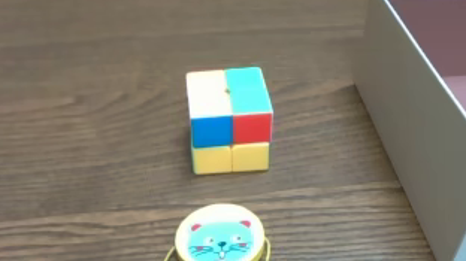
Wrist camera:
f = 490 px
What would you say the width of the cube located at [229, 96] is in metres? The cube located at [229, 96] is roughly 0.049 m across.
